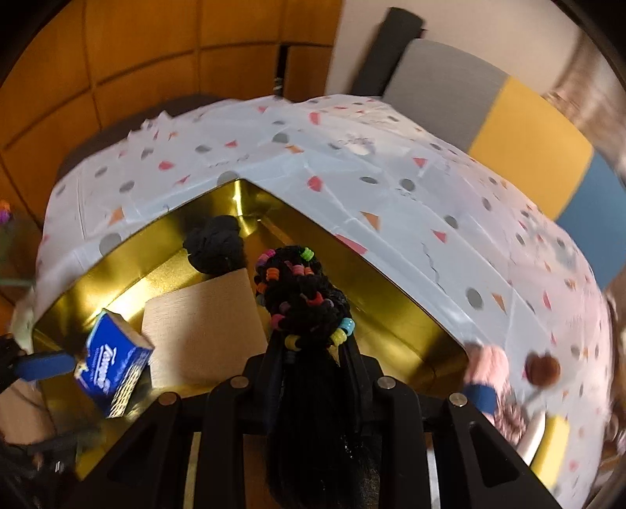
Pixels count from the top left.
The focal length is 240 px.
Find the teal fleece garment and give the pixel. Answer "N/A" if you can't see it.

N/A

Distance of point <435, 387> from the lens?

6.5 in

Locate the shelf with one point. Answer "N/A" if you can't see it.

N/A

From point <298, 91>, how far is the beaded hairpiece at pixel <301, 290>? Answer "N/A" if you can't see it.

50.8 in

